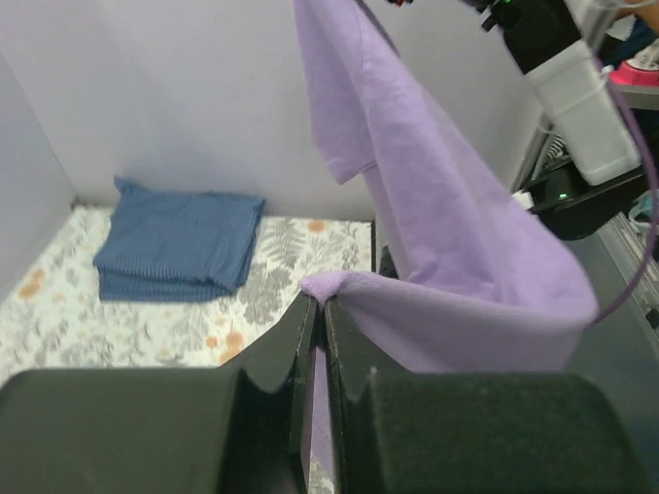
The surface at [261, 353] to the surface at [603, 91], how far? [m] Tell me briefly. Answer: Around 0.377m.
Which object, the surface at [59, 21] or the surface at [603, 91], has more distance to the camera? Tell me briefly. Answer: the surface at [59, 21]
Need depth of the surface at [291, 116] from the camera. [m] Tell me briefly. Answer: Approximately 0.804m.
